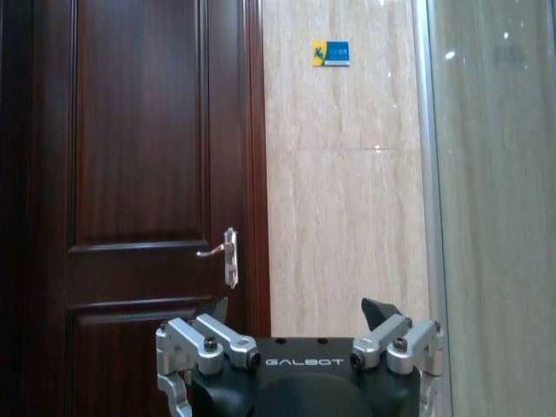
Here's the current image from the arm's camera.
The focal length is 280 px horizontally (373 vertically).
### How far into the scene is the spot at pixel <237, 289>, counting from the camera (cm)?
92.9

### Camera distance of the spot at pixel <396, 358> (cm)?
12.4

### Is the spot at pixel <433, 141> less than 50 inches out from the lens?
yes

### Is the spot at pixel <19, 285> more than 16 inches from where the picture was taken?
yes

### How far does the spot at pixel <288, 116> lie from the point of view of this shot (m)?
0.892

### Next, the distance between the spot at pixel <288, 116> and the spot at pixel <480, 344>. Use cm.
76.0

